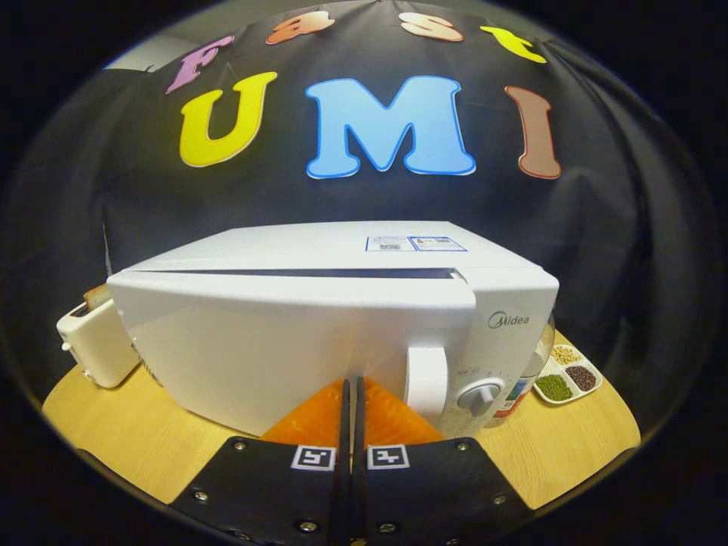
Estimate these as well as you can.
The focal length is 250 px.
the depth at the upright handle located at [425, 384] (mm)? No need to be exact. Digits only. 110
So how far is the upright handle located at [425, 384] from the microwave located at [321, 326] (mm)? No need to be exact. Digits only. 64
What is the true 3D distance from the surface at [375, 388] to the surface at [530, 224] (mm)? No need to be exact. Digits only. 535
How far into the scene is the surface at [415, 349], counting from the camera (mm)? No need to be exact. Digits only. 126
